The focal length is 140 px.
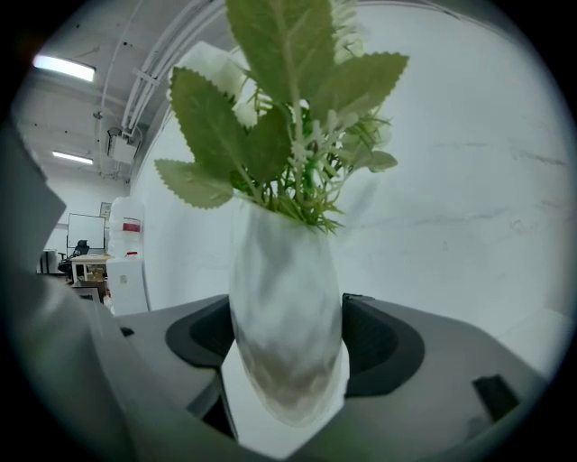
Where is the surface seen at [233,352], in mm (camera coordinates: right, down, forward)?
(-126, 275, 231)

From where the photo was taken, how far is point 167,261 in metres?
0.434

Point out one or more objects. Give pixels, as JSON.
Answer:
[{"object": "pale ribbed vase", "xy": [287, 334]}]

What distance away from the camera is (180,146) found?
1.776 feet

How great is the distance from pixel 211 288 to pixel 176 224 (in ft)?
1.031

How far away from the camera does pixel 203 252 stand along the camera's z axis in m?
0.331

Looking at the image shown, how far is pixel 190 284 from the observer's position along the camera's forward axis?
352 millimetres

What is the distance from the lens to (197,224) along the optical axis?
0.354 meters

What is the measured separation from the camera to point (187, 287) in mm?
357

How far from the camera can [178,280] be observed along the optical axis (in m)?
0.384

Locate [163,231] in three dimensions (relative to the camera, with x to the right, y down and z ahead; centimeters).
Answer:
(-56.7, 0.7, 48.6)

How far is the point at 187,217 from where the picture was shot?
38.9 cm
